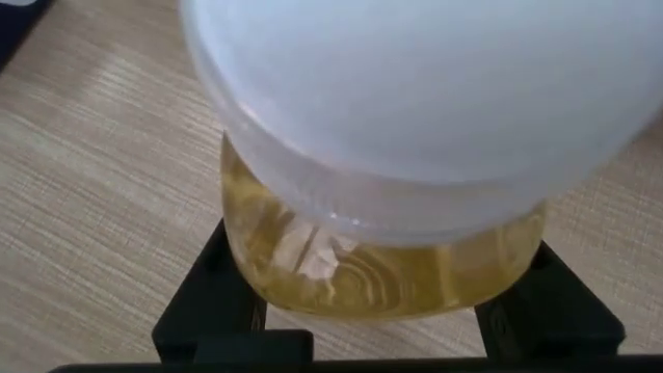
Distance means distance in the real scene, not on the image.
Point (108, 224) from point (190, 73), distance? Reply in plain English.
Roughly 105 millimetres.
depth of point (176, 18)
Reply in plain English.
Around 234 millimetres.
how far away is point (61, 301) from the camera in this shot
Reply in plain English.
Roughly 177 millimetres.
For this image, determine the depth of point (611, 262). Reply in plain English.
Approximately 171 millimetres.
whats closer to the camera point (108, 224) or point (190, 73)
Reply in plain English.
Point (108, 224) is in front.
